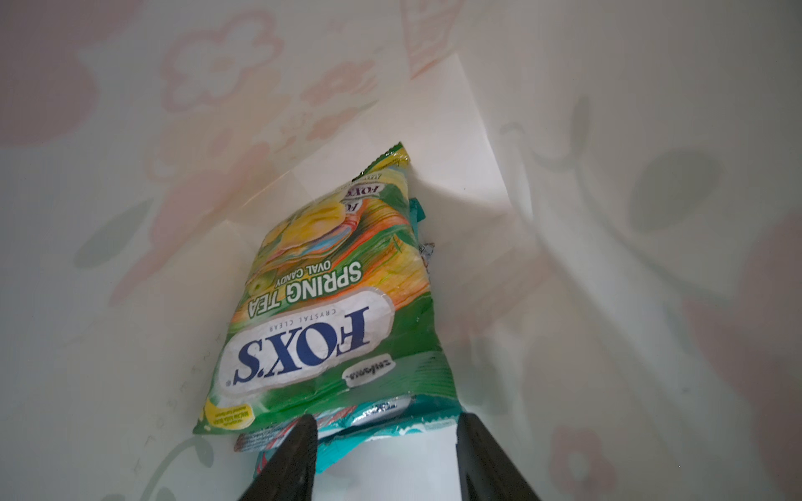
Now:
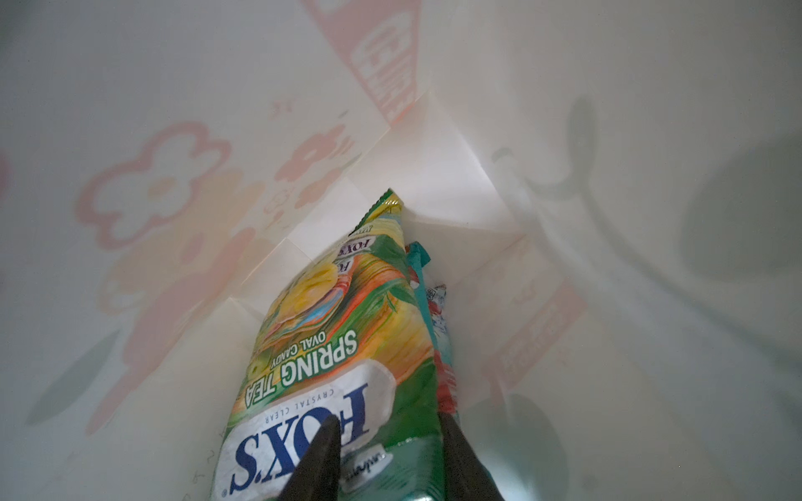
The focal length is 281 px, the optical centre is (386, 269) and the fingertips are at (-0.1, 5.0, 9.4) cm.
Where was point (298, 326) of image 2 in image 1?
[303, 253]
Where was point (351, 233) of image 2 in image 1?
[356, 179]
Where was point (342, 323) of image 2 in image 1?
[347, 255]
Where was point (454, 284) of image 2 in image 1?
[442, 244]
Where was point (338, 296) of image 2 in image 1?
[346, 232]
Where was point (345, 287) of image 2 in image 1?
[353, 225]
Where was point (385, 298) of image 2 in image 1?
[392, 239]
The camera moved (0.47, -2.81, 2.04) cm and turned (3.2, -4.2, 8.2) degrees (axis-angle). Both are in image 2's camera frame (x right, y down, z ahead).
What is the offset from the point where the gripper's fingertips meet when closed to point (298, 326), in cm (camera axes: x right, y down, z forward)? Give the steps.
Match in image 1: (303, 253)
Lens distortion: small, but non-square pixels can throw off triangulation
Estimated depth ≈ 15.4 cm
Right of the camera ≈ -4.8 cm
Down from the camera ≈ 2.9 cm
From the fingertips = (right, down, depth) - fingertips = (-4.8, 2.9, 15.4) - (-0.1, 5.0, 9.4) = (-4.7, -2.1, 6.0) cm
Is that point where the fingertips would close? no
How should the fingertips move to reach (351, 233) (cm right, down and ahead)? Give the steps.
Match in image 1: (356, 179)
Lens distortion: small, but non-square pixels can throw off triangulation
Estimated depth ≈ 19.7 cm
Right of the camera = (x - centre x) × depth / focal length = (351 - 386) × 19.7 / 281 = -2.5 cm
Down from the camera = (y - centre y) × depth / focal length = (233 - 269) × 19.7 / 281 = -2.5 cm
From the fingertips = (right, down, depth) - fingertips = (-2.5, -2.5, 19.7) - (-0.1, 5.0, 9.4) = (-2.4, -7.5, 10.3) cm
Is that point where the fingertips would close? no
